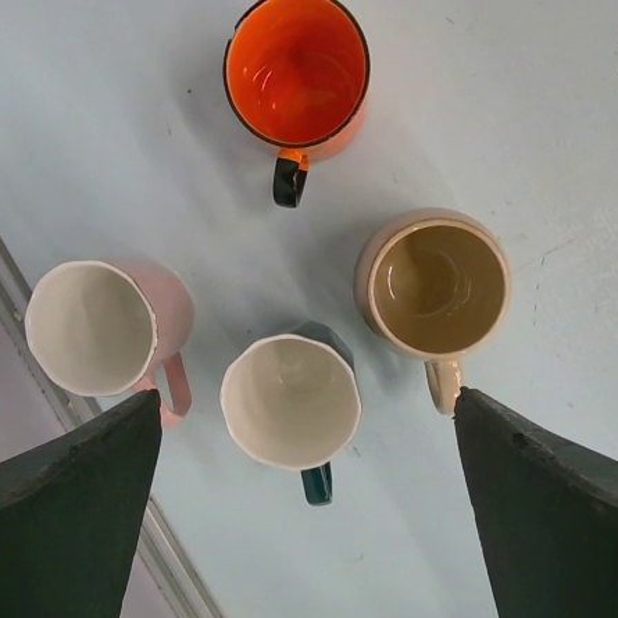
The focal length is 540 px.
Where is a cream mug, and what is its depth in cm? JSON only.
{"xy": [431, 281], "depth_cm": 40.6}
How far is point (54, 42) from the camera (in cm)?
40.5
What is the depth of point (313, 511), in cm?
44.8
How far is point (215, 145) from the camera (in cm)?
40.8
